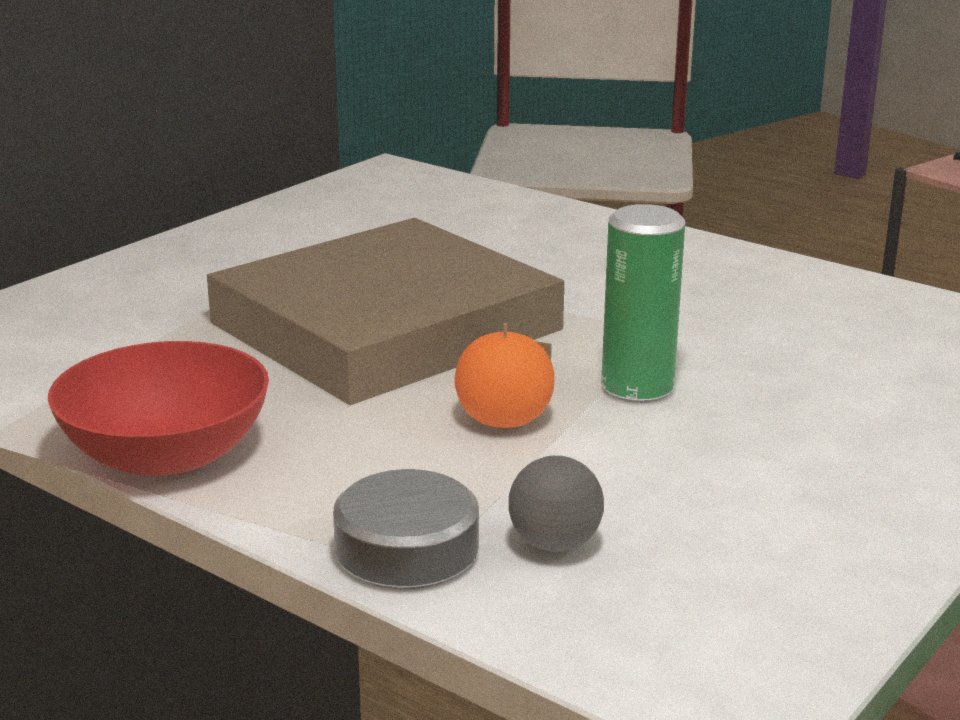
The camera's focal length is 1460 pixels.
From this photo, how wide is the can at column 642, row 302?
5.1cm
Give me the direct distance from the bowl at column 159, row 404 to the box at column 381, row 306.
18.3cm
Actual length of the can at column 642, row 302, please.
14.0cm
